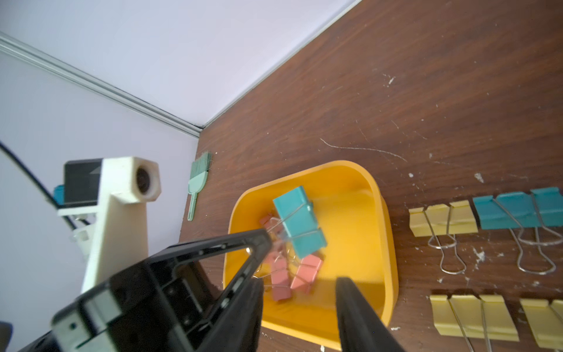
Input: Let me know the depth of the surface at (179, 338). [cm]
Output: It's roughly 12.5 cm from the lens.
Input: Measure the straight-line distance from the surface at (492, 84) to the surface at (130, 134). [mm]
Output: Best guess: 858 mm.
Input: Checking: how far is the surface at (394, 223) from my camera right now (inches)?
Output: I'd say 9.0 in.
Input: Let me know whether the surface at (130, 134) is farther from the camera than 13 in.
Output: yes
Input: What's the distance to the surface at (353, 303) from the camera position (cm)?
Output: That's 7.5 cm.
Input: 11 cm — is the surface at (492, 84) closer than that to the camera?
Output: no
